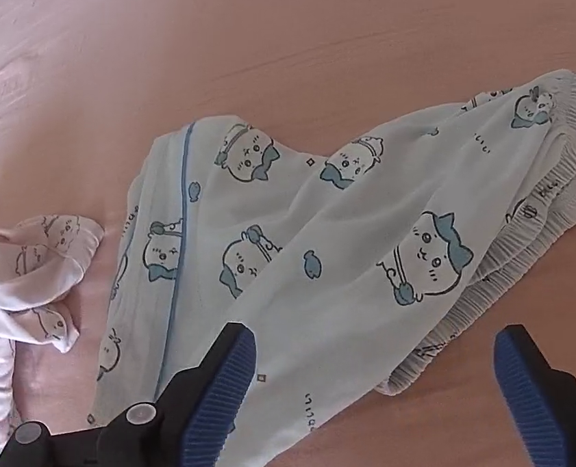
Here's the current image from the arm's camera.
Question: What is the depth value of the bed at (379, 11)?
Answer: ~29.8 cm

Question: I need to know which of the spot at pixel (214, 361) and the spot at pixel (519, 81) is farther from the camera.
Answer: the spot at pixel (519, 81)

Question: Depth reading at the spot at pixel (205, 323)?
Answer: ~21.2 cm

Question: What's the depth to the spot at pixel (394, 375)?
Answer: ~18.5 cm

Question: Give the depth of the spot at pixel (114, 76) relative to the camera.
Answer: ~36.7 cm

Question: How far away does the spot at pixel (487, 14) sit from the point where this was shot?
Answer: ~26.7 cm

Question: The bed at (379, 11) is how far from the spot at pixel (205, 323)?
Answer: ~26.6 cm

